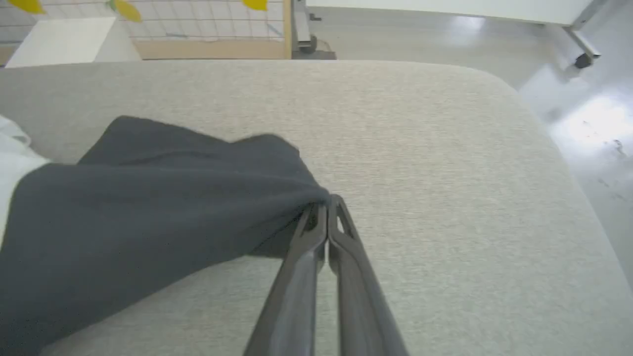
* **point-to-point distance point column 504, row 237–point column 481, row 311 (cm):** 7.1
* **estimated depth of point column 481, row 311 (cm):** 17.1
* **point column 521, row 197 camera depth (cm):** 22.8
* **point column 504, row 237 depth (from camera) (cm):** 20.5
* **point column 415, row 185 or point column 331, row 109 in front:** point column 415, row 185
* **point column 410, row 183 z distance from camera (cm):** 21.6
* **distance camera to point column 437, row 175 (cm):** 22.5
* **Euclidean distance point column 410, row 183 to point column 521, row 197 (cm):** 11.5
